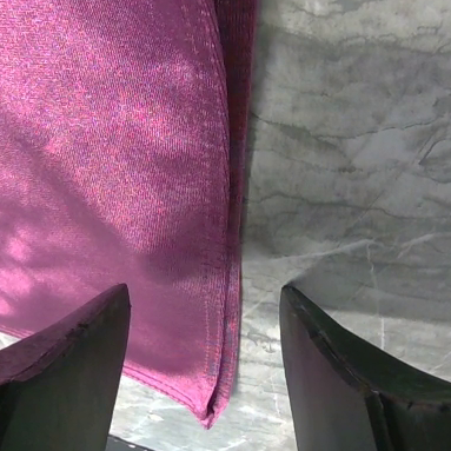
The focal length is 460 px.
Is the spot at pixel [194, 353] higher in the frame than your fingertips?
No.
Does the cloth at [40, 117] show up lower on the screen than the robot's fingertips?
No.
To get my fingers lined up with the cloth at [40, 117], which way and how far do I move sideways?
4.3 cm to the left or so.
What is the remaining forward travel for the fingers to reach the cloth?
Around 2.3 cm forward.
